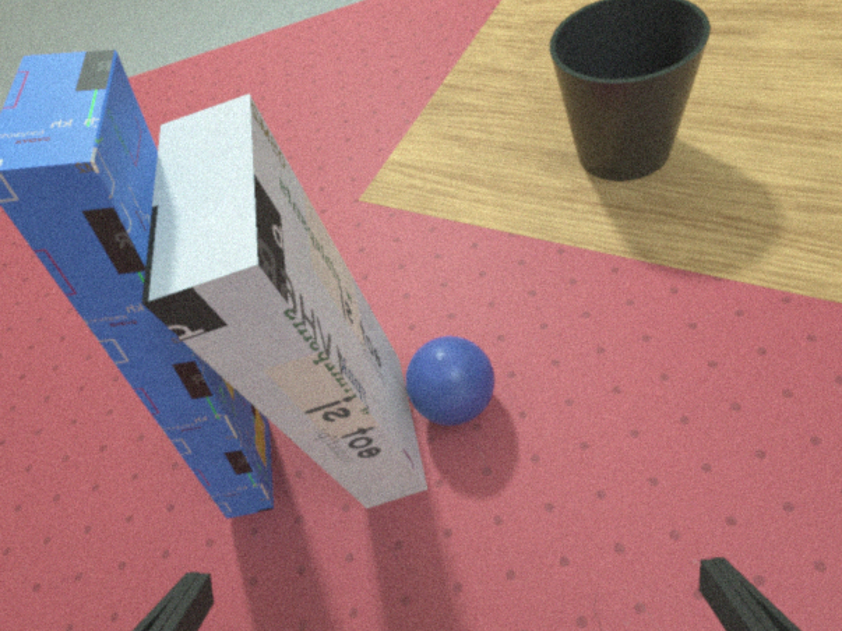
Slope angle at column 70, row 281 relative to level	90°
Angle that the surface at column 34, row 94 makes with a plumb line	75°
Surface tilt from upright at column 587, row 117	9°
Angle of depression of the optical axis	52°
